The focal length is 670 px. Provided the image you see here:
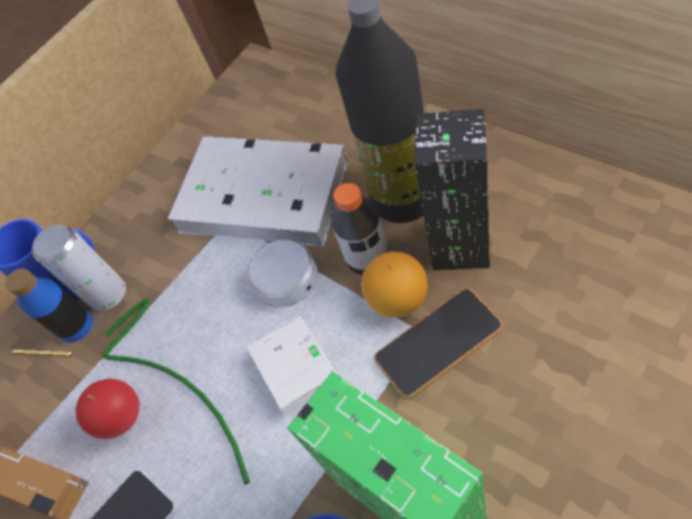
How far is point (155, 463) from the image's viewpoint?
2.541 feet

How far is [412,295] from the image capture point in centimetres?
75.9

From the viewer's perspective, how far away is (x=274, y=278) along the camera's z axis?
0.83 metres

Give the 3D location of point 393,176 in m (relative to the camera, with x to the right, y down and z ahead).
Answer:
(0.058, -0.100, 0.799)

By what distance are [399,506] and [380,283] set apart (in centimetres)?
30.2

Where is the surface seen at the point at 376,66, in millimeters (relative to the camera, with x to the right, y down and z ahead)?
(32, -195, 673)

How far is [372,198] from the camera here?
86.8 cm

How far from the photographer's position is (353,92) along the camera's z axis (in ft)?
2.28

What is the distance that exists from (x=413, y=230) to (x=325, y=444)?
1.304 ft

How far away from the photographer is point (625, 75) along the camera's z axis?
31.44 inches

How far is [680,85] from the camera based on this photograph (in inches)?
30.08

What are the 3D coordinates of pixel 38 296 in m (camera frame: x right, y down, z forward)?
(-0.361, 0.044, 0.808)

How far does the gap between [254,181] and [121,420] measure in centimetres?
35.4

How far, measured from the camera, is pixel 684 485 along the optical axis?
0.65 metres

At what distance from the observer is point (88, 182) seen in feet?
3.88
